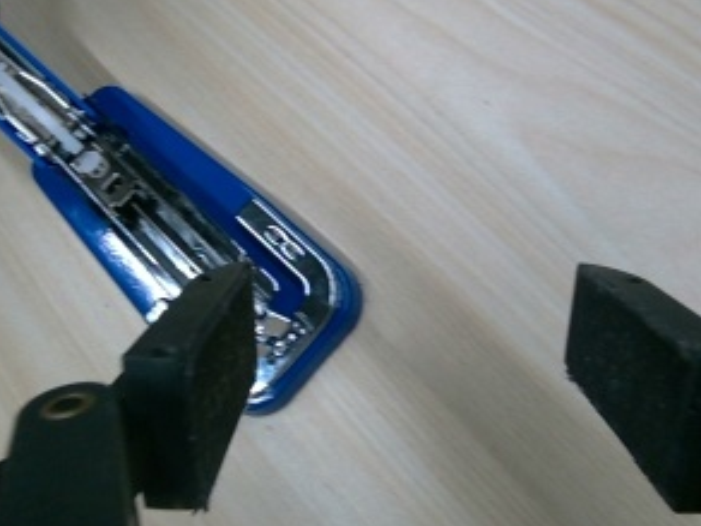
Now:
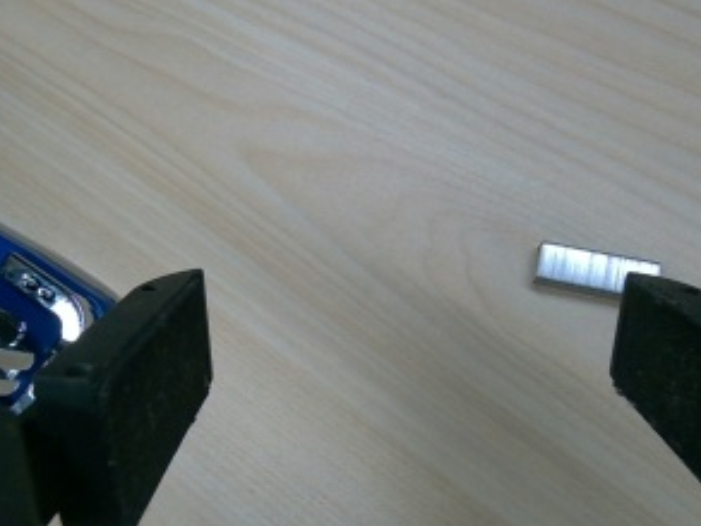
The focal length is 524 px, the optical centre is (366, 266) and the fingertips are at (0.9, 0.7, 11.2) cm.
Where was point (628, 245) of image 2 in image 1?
out of view
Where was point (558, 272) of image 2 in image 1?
out of view
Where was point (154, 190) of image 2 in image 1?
[408, 155]
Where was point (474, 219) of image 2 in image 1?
out of view
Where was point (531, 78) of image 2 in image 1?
out of view
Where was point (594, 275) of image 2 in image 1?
out of view
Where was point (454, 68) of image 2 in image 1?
out of view
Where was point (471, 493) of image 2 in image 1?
out of view
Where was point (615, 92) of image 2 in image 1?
out of view
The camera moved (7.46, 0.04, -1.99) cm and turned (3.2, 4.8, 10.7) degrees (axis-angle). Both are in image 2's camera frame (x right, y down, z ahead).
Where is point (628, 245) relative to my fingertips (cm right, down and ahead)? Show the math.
Match in image 1: out of view, so can't triangulate
Depth by eye ≈ 16.9 cm
Right of the camera = (x − centre x) × depth ÷ focal length = (628 − 366) × 16.9 ÷ 524 = 8.4 cm
Down from the camera = (y − centre y) × depth ÷ focal length = (245 − 266) × 16.9 ÷ 524 = -0.7 cm
From the fingertips = (right, down, depth) − fingertips = (8.4, -0.7, 16.9) − (0.9, 0.7, 11.2) = (7.5, -1.4, 5.7) cm
Would the fingertips close on that exact spot? no
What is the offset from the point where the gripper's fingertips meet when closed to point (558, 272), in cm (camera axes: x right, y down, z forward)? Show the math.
Match in image 1: out of view, so can't triangulate
Depth by eye ≈ 16.4 cm
Right of the camera = (x − centre x) × depth ÷ focal length = (558 − 366) × 16.4 ÷ 524 = 6.0 cm
Down from the camera = (y − centre y) × depth ÷ focal length = (272 − 266) × 16.4 ÷ 524 = 0.2 cm
From the fingertips = (right, down, depth) − fingertips = (6.0, 0.2, 16.4) − (0.9, 0.7, 11.2) = (5.1, -0.5, 5.2) cm
Would the fingertips close on that exact spot? no
